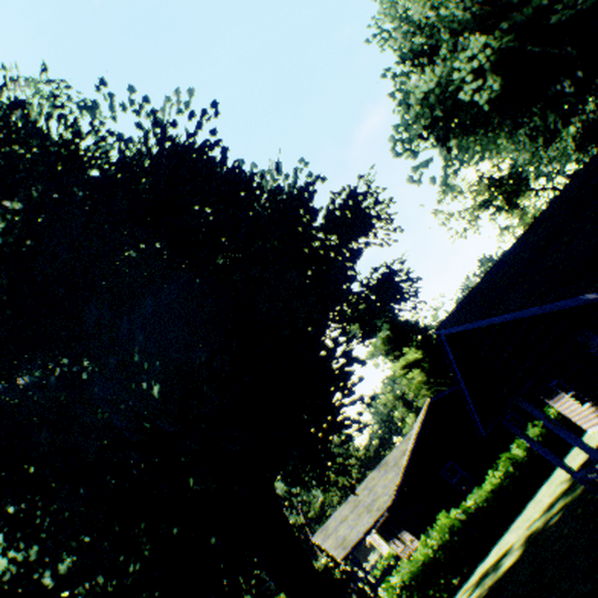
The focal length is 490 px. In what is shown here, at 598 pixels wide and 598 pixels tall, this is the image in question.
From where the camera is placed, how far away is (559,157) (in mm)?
29714

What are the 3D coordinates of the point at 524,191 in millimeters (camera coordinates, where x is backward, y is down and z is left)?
(-49055, -10181, -20993)

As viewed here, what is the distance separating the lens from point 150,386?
33.7 feet

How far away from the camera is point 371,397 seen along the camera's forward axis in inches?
511

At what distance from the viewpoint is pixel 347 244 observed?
24.9m

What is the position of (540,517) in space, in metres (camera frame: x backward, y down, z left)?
(-20.35, 8.64, -9.41)

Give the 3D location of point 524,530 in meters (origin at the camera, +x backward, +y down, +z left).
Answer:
(-21.14, 9.52, -9.13)

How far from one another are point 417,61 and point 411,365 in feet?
91.7

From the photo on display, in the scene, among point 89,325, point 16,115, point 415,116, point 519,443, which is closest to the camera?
point 89,325

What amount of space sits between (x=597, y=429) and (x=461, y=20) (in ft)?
61.7

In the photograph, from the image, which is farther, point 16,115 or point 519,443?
point 519,443

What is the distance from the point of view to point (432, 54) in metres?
23.6

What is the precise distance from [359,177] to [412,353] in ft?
83.5

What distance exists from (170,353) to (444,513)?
20620 mm

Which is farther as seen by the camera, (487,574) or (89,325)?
(487,574)

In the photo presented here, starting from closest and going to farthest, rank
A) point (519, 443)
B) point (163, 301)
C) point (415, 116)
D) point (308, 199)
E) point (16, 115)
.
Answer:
1. point (163, 301)
2. point (16, 115)
3. point (308, 199)
4. point (415, 116)
5. point (519, 443)

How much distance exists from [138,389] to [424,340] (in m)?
41.3

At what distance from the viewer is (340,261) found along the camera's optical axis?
23.3 metres

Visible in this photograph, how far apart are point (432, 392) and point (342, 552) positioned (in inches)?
842

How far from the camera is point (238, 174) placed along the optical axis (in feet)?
69.2

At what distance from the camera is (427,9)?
24446mm

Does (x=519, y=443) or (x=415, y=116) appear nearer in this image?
(x=415, y=116)

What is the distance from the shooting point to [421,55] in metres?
23.8
